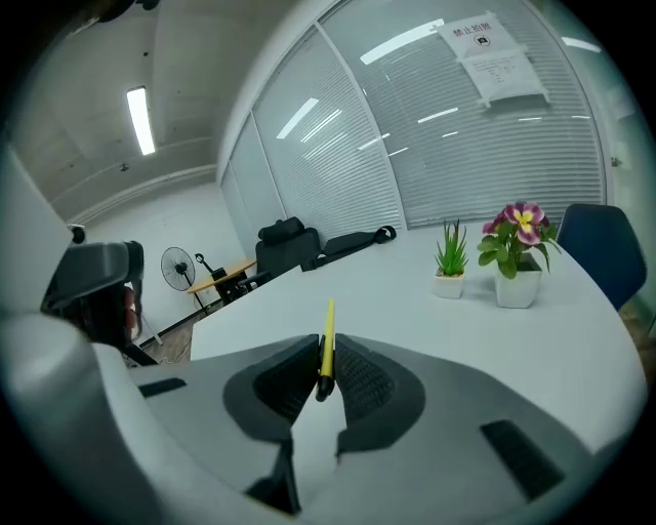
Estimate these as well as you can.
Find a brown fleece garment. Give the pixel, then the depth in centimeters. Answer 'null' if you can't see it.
null
